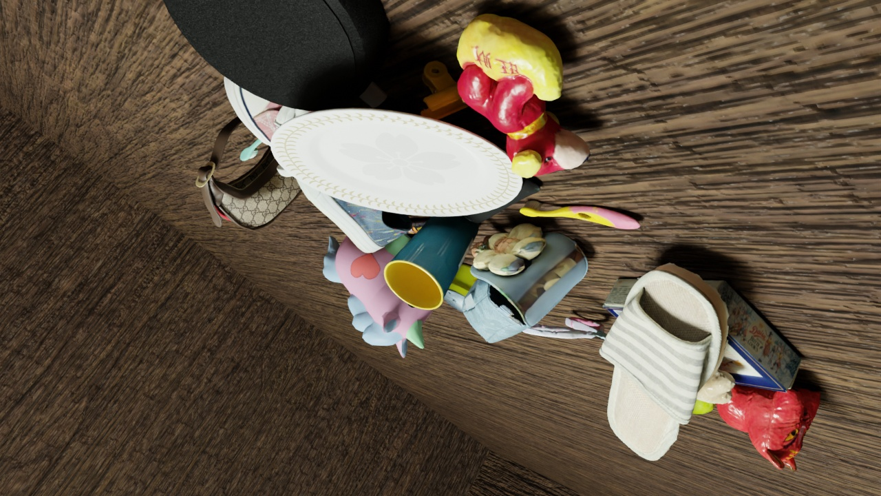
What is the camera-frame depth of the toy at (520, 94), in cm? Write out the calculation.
Edges: (490, 14), (539, 175)
True span across the line of sight ≈ 12.8 cm
Span in the image = √((539 − 490)² + (175 − 14)²) = 168 px
Focal length ≈ 630 px
Distance = focal length × true span / span in the image = 630 × 12.8 / 168 = 48.0 cm
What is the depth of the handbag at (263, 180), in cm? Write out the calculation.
Edges: (219, 132), (290, 203)
True span across the line of sight ≈ 13.1 cm
Span in the image = √((290 − 219)² + (203 − 132)²) = 100 px
Distance = focal length × true span / span in the image = 630 × 13.1 / 100 = 82.5 cm
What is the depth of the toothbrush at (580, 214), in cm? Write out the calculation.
Edges: (520, 208), (640, 225)
True span across the line of sight ≈ 12.0 cm
Span in the image = √((640 − 520)² + (225 − 208)²) = 121 px
Distance = focal length × true span / span in the image = 630 × 12.0 / 121 = 62.5 cm
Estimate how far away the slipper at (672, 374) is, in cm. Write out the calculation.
Edges: (701, 279), (618, 438)
True span across the line of sight ≈ 18.3 cm
Span in the image = √((701 − 618)² + (438 − 279)²) = 179 px
Distance = focal length × true span / span in the image = 630 × 18.3 / 179 = 64.4 cm
